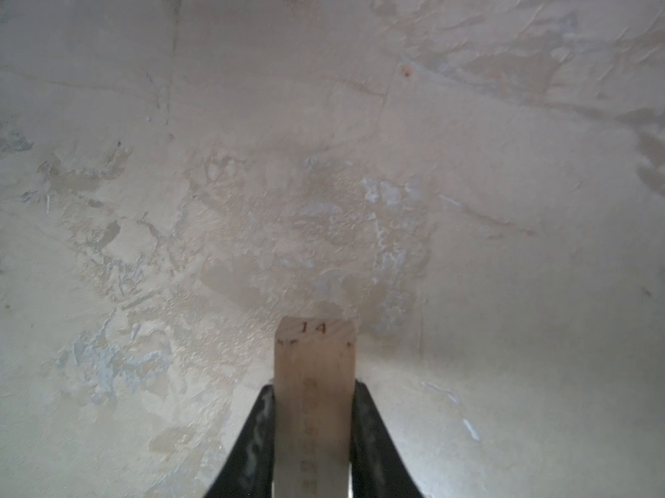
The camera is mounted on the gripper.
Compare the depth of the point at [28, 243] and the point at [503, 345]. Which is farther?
The point at [28, 243]
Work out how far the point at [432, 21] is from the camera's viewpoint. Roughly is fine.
Roughly 0.15 metres
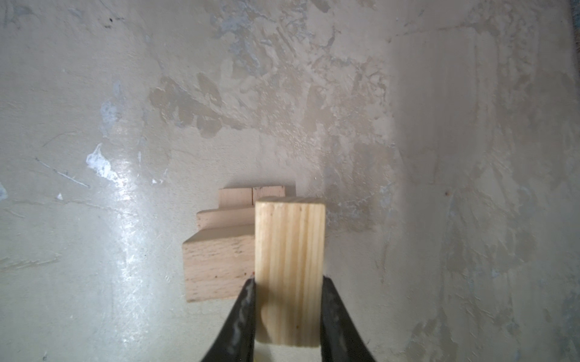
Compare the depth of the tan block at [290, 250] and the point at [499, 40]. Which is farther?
The point at [499, 40]
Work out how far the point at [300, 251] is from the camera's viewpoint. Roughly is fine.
Roughly 0.08 metres
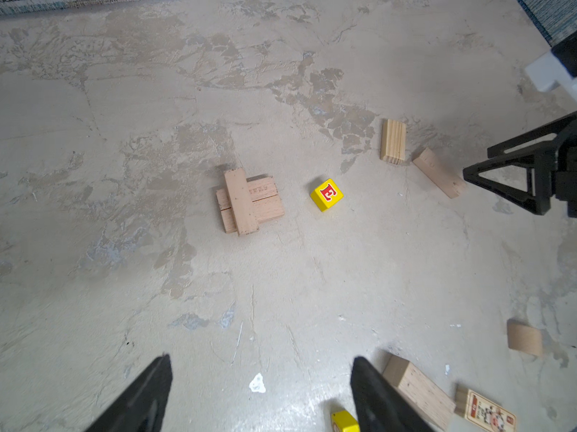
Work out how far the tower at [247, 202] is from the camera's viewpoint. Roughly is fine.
Roughly 0.28 metres
